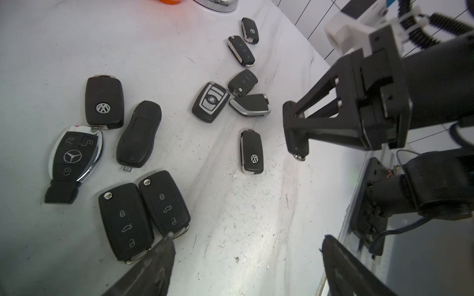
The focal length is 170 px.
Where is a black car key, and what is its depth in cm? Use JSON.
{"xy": [126, 220], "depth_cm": 15.5}
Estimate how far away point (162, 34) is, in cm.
27.6
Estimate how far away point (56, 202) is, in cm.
14.4
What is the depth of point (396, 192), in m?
0.29
